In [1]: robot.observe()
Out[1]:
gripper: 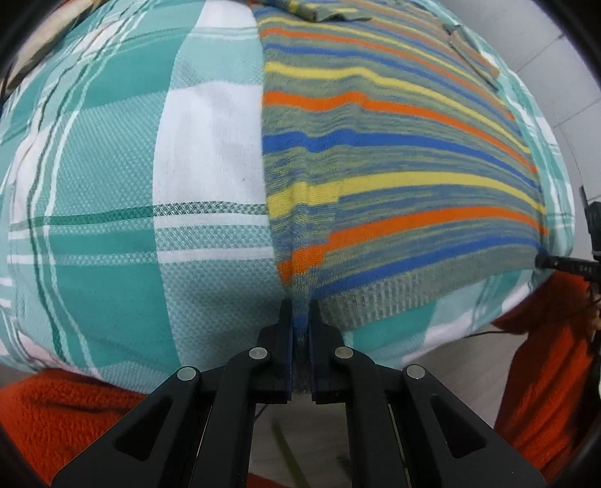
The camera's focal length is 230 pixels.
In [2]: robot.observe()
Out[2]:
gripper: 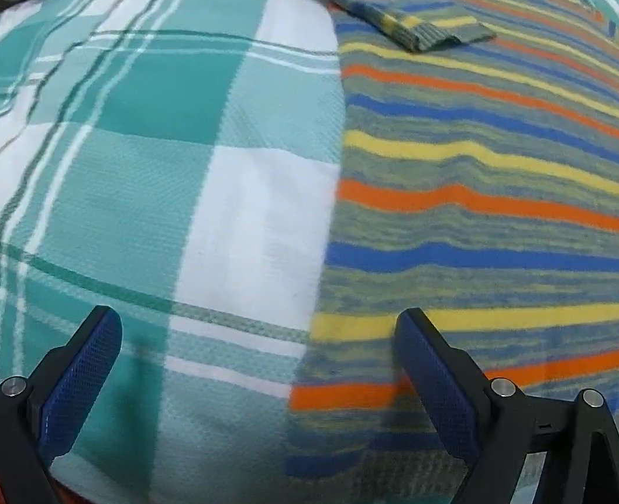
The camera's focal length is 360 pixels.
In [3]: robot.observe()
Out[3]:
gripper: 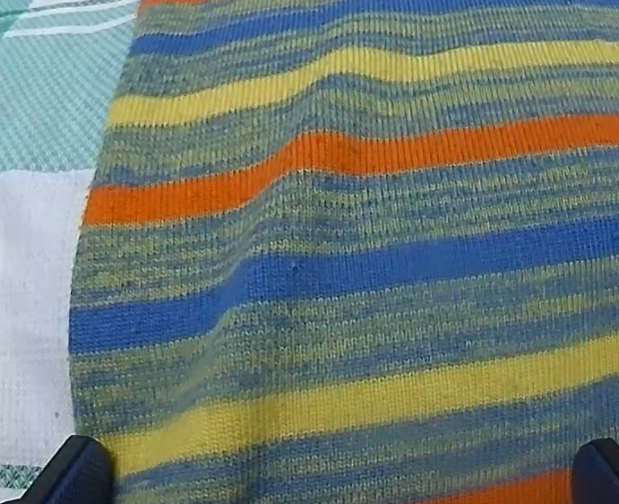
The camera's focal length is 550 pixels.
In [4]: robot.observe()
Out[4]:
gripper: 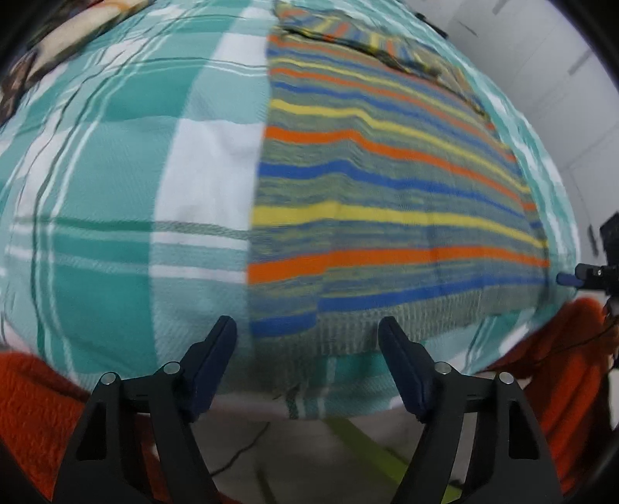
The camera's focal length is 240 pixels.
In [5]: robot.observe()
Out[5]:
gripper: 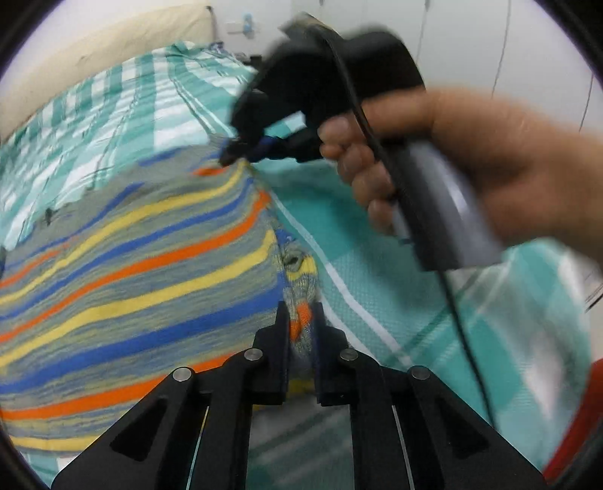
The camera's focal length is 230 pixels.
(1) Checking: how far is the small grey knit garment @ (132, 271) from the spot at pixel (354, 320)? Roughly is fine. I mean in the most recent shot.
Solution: 15 cm
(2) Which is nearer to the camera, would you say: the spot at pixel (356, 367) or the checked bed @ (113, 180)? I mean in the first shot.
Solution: the spot at pixel (356, 367)
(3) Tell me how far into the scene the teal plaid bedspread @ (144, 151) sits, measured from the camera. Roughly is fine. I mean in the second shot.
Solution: 16 cm
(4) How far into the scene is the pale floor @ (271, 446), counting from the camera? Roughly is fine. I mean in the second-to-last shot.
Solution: 59 cm
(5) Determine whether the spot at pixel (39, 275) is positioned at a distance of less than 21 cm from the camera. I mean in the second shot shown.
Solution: yes
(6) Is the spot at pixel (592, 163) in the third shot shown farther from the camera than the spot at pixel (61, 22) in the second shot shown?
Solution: no
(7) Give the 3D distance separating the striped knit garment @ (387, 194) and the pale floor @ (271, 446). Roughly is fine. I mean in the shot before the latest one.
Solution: 81 cm
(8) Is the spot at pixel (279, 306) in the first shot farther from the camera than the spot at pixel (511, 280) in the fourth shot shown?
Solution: no
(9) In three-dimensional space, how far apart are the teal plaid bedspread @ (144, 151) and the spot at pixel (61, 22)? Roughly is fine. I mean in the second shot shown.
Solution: 21 cm
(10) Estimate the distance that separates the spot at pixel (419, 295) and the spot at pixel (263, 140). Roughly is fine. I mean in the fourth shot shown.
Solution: 14 cm
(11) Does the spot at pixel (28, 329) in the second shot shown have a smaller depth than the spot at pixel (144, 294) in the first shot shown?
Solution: no
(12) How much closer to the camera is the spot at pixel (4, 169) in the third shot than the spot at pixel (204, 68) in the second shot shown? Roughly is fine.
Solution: 5 cm
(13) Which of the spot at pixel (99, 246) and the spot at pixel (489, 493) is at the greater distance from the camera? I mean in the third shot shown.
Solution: the spot at pixel (99, 246)
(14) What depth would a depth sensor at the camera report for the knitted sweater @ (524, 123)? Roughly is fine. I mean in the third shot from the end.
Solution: 12 cm
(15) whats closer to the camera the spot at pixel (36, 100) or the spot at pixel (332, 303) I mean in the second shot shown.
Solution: the spot at pixel (332, 303)
